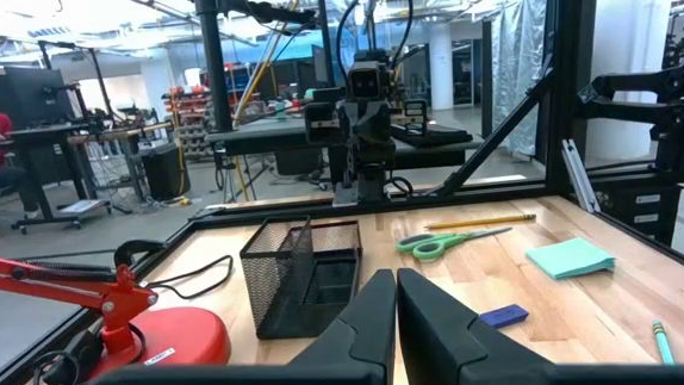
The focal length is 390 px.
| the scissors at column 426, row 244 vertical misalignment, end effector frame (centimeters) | 14 down |
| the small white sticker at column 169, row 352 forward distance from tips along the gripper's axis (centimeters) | 17 |
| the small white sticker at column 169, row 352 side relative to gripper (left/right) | left |
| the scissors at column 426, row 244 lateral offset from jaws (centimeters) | 7 right |
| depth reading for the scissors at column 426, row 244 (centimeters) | 49 |
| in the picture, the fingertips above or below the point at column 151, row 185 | below |
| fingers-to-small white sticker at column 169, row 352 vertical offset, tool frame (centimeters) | 16 down |
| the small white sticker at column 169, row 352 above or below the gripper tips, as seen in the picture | below |
